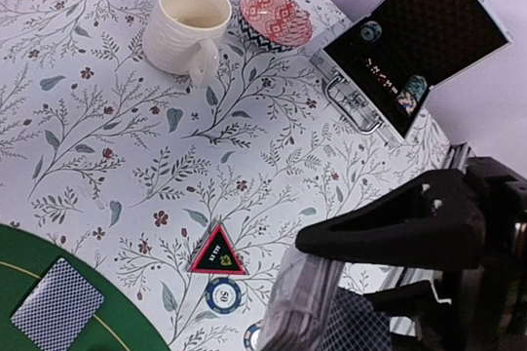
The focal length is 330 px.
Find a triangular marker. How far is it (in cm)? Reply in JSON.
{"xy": [217, 257], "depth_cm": 35.2}
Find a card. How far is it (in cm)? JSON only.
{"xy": [57, 310], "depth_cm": 26.0}
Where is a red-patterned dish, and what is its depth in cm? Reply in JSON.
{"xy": [274, 20], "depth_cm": 46.8}
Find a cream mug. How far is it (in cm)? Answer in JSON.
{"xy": [191, 14], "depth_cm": 37.0}
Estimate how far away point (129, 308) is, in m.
0.295
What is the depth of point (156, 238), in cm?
32.8
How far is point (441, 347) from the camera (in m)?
0.131
